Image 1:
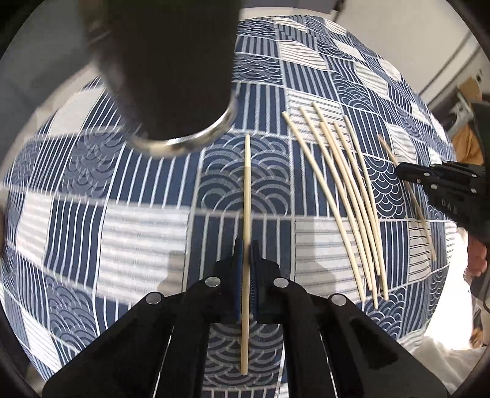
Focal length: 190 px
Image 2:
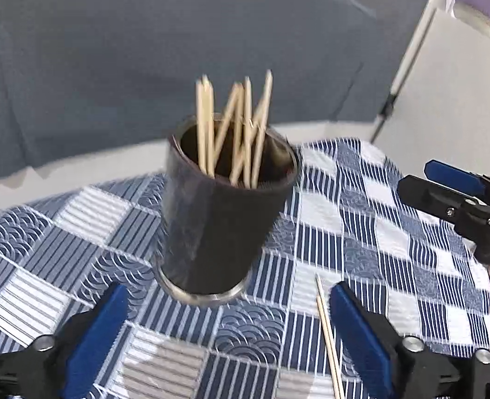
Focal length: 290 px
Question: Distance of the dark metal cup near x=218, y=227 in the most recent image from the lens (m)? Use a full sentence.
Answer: The dark metal cup near x=218, y=227 in the most recent image lies at roughly 0.211 m from the camera.

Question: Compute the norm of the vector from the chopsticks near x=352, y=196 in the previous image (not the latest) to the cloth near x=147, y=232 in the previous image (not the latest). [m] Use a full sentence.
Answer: Measured point to point, the chopsticks near x=352, y=196 in the previous image (not the latest) and the cloth near x=147, y=232 in the previous image (not the latest) are 0.175 m apart.

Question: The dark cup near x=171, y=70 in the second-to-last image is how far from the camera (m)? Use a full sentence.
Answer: The distance from the camera to the dark cup near x=171, y=70 in the second-to-last image is 0.078 m.

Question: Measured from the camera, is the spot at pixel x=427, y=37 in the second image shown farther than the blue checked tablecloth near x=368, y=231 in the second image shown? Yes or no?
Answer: Yes.

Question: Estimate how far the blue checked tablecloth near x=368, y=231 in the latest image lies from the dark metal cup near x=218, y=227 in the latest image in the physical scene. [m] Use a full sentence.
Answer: The distance of the dark metal cup near x=218, y=227 in the latest image from the blue checked tablecloth near x=368, y=231 in the latest image is about 0.341 m.

